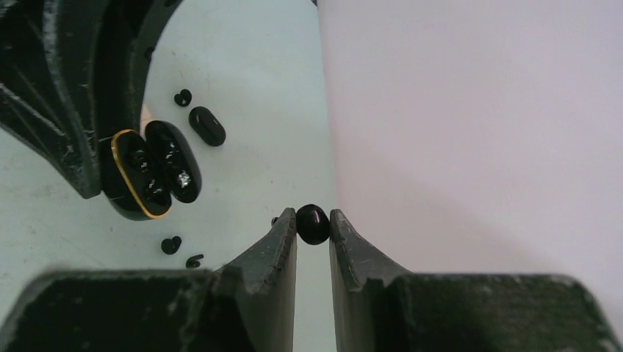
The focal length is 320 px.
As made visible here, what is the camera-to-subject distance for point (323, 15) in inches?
35.52

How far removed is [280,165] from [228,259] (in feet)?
0.726

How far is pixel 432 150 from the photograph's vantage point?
709 mm

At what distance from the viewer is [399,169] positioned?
0.745m

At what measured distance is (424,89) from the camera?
0.730 meters

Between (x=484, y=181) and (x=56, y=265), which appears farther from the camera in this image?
(x=484, y=181)

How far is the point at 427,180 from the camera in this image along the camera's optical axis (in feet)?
2.327

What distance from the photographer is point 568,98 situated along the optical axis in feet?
1.920

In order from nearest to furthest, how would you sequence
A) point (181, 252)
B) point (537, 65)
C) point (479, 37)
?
point (181, 252)
point (537, 65)
point (479, 37)

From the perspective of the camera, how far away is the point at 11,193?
28.4 cm

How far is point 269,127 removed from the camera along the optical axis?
24.64 inches

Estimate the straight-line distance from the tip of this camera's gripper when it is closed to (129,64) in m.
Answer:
0.125

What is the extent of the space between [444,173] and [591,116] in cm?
26.9

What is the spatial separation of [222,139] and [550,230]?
0.611 meters

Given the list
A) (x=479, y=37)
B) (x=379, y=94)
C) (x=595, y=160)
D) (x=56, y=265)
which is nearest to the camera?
(x=56, y=265)

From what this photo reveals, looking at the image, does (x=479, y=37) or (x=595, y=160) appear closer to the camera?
(x=595, y=160)

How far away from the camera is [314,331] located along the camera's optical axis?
64.3 cm

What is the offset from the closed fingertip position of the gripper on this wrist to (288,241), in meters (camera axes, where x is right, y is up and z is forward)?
(-0.008, -0.004, -0.046)

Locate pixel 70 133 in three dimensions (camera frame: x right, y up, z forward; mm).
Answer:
(-123, 22, 157)

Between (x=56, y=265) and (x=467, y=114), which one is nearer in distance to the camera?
(x=56, y=265)

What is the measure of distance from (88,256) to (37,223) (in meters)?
0.057

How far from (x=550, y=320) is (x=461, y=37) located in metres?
0.799

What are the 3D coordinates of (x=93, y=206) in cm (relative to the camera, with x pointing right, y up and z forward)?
(-23.9, -3.3, 33.9)

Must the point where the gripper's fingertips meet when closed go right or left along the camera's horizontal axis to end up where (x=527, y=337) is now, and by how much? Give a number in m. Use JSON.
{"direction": "right", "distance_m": 0.021}

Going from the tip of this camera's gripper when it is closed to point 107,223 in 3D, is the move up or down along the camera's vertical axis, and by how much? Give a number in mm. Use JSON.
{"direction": "down", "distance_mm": 34}

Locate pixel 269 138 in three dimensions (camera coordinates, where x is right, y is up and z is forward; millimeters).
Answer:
(-86, 73, 620)

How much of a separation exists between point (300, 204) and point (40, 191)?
439 mm
